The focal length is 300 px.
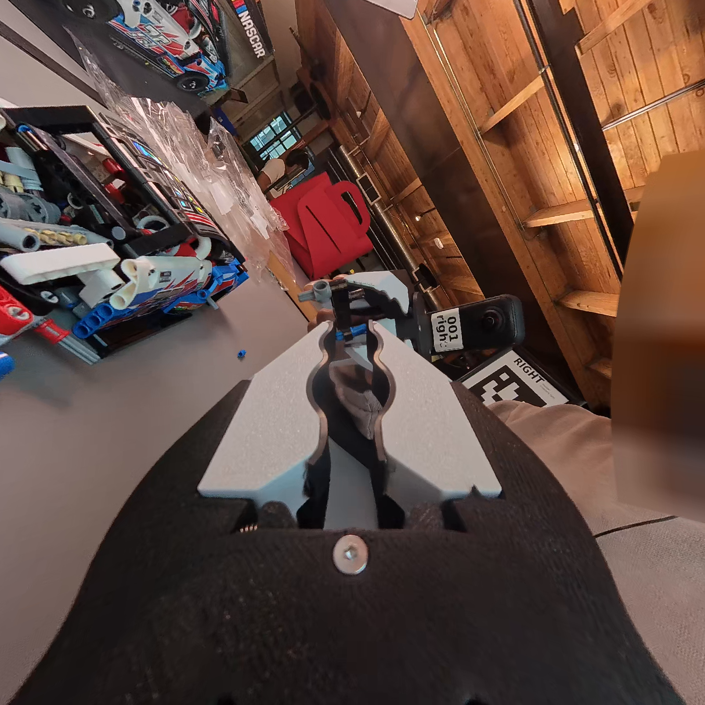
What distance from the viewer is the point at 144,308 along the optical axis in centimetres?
16.8

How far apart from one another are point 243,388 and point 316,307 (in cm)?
64.8

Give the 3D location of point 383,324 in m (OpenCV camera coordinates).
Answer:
(0.024, -0.022, 0.227)

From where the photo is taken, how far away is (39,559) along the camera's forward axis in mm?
88

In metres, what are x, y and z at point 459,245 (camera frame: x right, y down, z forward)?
(1.622, -1.622, 4.498)

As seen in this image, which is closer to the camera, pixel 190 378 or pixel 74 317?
pixel 74 317

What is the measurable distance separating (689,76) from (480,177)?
1869 millimetres

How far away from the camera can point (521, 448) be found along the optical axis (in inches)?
2.90

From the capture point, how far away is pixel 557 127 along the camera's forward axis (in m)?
2.945

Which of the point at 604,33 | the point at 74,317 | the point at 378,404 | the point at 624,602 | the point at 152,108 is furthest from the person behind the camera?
the point at 604,33

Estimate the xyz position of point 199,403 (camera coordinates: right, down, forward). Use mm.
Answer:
(-99, 33, 192)

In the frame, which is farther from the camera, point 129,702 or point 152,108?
point 152,108

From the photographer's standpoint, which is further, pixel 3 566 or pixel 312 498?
pixel 312 498

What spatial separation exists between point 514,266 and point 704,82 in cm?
233.2

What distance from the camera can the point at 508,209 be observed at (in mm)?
3863

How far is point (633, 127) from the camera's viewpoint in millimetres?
2435

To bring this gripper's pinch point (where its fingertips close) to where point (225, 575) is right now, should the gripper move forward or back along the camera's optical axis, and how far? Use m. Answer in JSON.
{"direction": "back", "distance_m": 0.105}

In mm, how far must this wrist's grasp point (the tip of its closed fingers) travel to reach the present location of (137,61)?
585

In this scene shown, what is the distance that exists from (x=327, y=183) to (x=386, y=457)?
109.2 centimetres

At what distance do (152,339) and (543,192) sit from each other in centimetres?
464.2

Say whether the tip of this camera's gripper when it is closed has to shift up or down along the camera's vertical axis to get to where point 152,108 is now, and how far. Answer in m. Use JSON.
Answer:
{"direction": "up", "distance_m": 0.330}

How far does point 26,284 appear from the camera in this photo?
0.105 m

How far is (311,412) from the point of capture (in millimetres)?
83

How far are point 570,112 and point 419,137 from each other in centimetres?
191.3

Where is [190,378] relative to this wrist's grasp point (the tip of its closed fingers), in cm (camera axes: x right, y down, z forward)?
(-10.9, 3.2, 4.6)

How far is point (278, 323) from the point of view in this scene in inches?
18.74

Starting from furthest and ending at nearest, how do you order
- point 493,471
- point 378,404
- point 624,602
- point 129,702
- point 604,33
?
1. point 604,33
2. point 378,404
3. point 624,602
4. point 493,471
5. point 129,702
